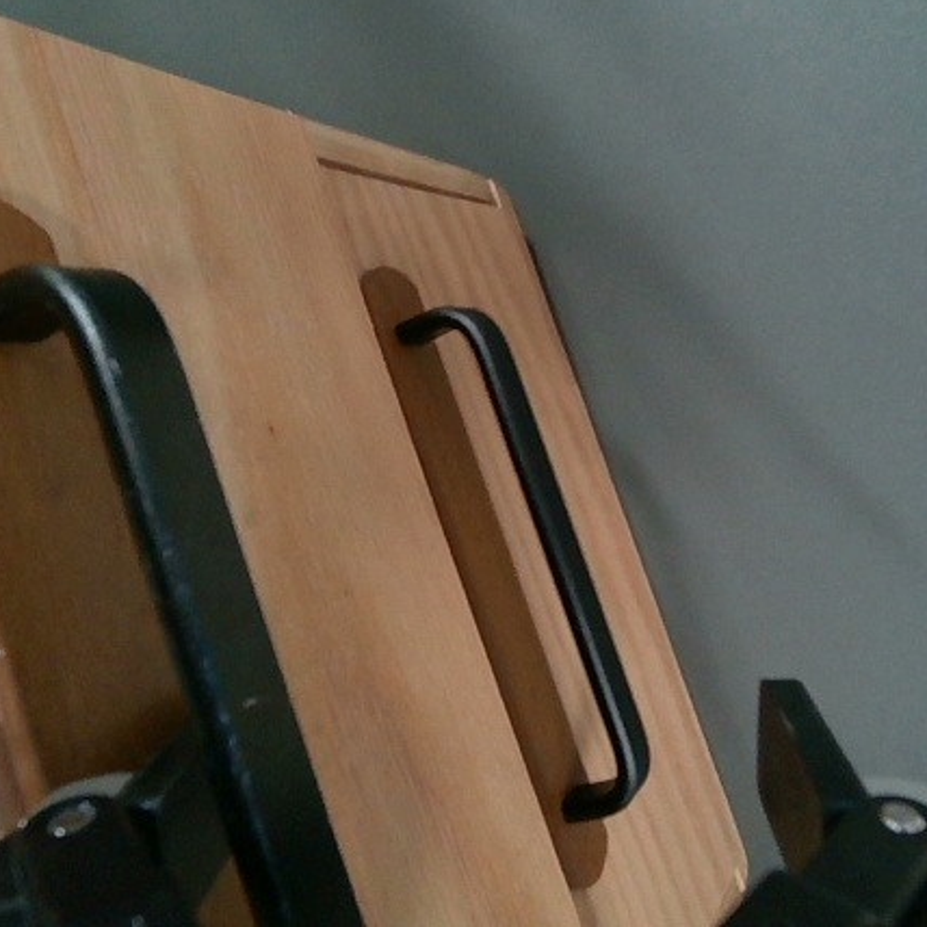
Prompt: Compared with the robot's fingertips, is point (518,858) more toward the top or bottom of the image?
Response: bottom

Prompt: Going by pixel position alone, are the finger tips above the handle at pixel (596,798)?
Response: yes

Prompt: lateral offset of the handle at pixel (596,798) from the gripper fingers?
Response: right by 0.8 in

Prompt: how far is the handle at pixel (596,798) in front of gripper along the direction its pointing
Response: 3.2 in

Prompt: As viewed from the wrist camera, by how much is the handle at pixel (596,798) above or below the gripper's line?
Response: down by 2.9 in

